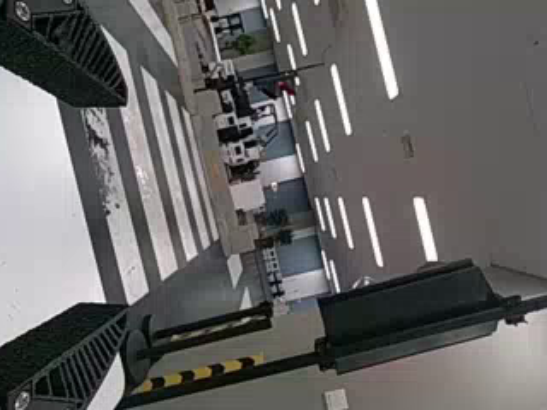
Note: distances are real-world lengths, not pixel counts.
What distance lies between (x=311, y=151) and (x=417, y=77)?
807.1 cm

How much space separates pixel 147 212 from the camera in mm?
3193

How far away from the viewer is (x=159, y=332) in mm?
2670

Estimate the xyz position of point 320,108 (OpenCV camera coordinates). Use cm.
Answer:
(109.2, -226.3, 870.4)

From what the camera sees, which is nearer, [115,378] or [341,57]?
[115,378]

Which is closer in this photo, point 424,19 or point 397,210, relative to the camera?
point 424,19

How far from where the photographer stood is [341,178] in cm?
844.2

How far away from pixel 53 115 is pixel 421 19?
3443mm

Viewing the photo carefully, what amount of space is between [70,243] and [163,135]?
3.985 metres

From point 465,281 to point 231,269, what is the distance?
5.846 m

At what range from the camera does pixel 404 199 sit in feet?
15.369

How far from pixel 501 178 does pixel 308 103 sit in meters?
7.851

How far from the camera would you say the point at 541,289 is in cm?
229.7

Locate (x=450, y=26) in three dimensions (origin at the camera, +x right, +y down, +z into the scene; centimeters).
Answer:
(134.1, -135.8, 282.1)

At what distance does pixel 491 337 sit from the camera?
7.379 feet

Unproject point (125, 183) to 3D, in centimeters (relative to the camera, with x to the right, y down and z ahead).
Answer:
(-114.6, -16.6, 284.5)

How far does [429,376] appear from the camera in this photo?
2.250 m

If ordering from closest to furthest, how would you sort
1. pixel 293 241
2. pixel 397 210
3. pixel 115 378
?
pixel 115 378 → pixel 397 210 → pixel 293 241

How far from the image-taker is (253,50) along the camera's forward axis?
1446.6cm

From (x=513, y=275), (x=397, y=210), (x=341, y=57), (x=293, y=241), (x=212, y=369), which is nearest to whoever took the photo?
(x=212, y=369)

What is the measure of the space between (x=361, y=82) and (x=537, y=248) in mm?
3578

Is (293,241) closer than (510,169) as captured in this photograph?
No

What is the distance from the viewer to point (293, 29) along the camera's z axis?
9.779m
